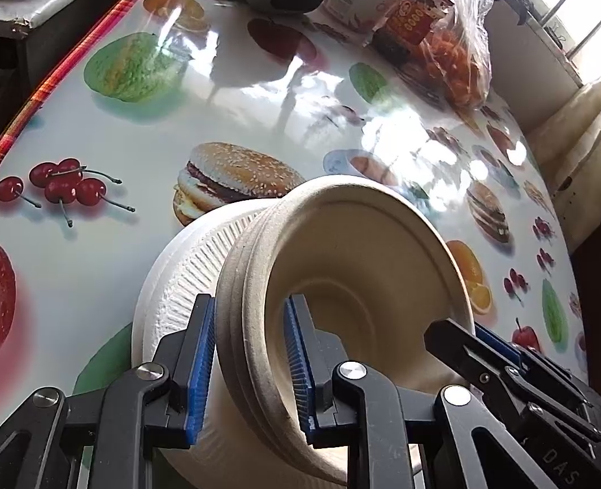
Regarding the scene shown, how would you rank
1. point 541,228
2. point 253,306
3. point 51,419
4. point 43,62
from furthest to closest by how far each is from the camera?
1. point 541,228
2. point 43,62
3. point 253,306
4. point 51,419

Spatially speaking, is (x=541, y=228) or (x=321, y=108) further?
(x=541, y=228)

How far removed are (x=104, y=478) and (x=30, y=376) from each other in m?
0.121

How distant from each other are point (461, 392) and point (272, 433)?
0.056 metres

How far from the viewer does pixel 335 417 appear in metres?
0.073

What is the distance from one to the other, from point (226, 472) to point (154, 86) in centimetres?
24.9

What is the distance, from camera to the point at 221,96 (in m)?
0.249

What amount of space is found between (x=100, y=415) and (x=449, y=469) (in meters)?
0.076

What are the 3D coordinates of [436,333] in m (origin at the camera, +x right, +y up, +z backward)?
(0.067, -0.043, -0.156)

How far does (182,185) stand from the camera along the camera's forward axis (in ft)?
0.664

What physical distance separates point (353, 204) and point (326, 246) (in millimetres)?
24

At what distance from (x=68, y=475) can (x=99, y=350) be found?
0.104 meters

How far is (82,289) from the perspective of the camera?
0.150 metres

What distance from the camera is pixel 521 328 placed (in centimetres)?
32.5

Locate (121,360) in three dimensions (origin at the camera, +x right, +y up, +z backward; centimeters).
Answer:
(-8.5, -5.9, -14.7)

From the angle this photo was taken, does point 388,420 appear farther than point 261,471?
No

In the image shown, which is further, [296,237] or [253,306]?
[296,237]

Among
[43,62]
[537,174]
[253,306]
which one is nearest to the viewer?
[253,306]

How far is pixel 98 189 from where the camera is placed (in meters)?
0.173

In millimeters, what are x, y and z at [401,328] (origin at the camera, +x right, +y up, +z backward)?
(55, -45, -178)

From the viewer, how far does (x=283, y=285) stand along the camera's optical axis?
164mm

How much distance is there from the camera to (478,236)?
34.5 cm

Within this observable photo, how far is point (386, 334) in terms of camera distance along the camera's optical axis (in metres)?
0.180
